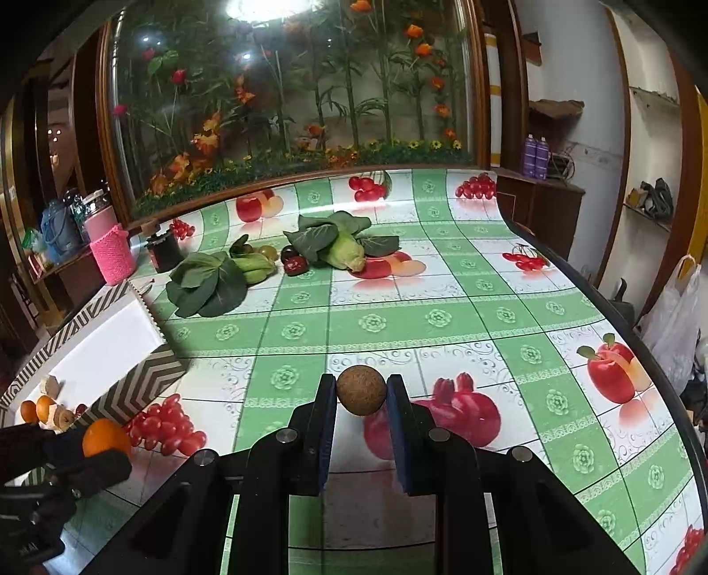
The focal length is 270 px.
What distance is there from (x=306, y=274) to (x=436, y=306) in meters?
0.154

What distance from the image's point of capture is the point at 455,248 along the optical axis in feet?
1.134

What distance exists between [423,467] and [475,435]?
9.9 cm

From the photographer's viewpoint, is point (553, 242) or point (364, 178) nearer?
point (364, 178)

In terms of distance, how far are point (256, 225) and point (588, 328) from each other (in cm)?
50.2

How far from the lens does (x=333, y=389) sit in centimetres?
11.3

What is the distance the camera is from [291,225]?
1.413 feet

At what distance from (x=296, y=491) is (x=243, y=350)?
175 mm

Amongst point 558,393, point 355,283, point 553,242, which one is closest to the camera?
point 558,393

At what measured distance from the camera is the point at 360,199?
0.428 meters

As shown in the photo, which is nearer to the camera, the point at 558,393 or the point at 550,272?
the point at 558,393

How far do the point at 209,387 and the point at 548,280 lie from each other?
1.217 feet

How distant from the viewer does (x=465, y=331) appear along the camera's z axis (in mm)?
219

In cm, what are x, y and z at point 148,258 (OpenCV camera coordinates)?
(-43.6, -11.9, 44.4)

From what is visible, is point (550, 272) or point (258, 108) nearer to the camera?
point (550, 272)

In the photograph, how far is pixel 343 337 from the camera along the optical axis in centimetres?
22.5

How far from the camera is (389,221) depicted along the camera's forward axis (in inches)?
16.42

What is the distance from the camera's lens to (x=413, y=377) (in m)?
0.187

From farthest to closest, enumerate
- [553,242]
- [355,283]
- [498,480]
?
[553,242]
[355,283]
[498,480]

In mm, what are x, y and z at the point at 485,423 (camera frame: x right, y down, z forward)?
(82, 69, 151)

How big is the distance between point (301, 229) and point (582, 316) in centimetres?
33.8

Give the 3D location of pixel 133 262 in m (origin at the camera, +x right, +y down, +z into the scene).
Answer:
(-0.442, -0.105, 0.403)

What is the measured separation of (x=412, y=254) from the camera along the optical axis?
1.102ft
